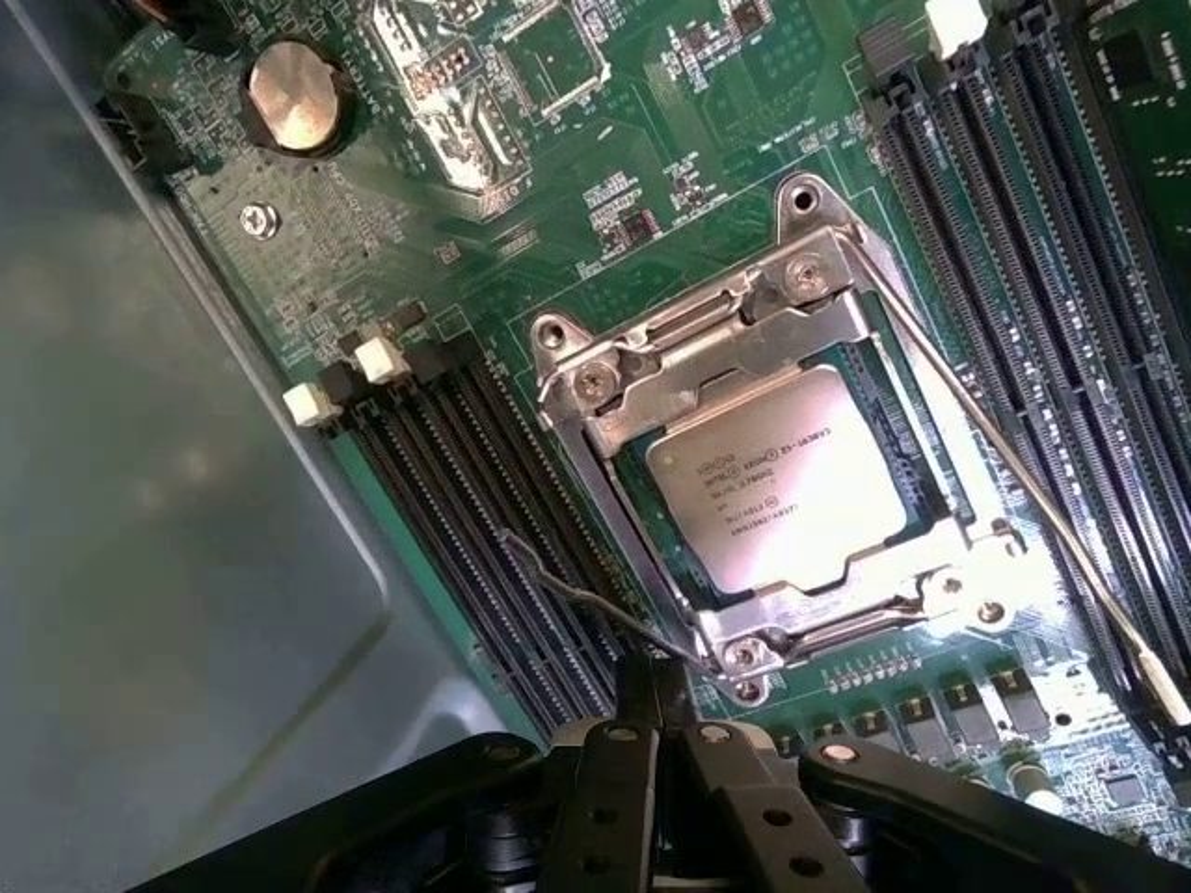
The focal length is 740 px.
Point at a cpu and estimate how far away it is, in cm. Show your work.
Position in the image: (778, 479)
Endpoints: (686, 540), (875, 443)
Size in the image = sqrt((875 - 686)^2 + (540 - 443)^2) = 212 px
True size: about 4.3 cm
Depth = focal length * true size / size in the image = 740 * 4.3 / 212 = 15.0 cm
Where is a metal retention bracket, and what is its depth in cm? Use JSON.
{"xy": [600, 395], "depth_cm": 15.0}
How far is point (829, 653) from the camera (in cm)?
16.5
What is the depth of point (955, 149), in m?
0.127
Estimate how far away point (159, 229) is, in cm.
15.9
